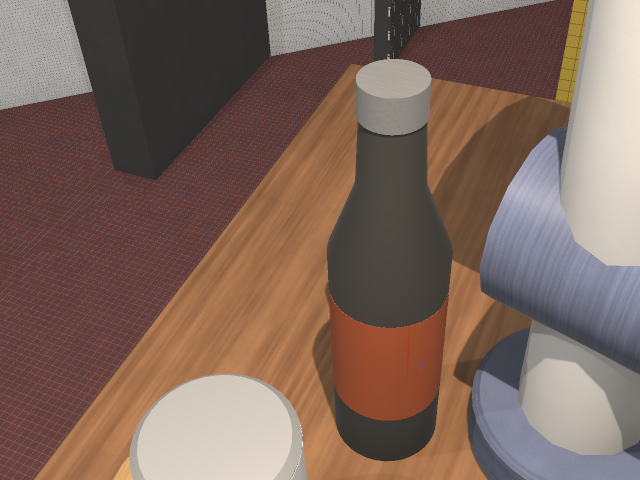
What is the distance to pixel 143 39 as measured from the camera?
1.94 metres

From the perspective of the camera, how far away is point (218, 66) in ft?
7.62

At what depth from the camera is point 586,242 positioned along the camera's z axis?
1.045 feet

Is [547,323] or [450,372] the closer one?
[547,323]

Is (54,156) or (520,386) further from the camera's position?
(54,156)

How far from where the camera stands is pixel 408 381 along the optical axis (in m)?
0.40

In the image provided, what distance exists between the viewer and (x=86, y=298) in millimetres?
1835

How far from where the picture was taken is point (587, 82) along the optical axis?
0.920ft

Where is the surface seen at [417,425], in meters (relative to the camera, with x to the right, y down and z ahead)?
(0.053, 0.102, 0.428)

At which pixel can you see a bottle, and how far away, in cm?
(389, 272), 34.7 cm

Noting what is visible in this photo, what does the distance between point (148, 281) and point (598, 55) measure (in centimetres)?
168.5

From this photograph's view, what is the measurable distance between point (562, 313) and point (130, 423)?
0.881 feet

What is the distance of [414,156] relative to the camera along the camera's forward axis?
1.055ft

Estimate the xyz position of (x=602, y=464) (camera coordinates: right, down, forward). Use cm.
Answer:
(14.4, 11.5, 39.9)

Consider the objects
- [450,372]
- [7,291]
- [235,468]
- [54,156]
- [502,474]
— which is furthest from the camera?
[54,156]

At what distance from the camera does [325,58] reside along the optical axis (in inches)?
102.68

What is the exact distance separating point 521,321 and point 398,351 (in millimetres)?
168

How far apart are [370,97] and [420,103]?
0.02m
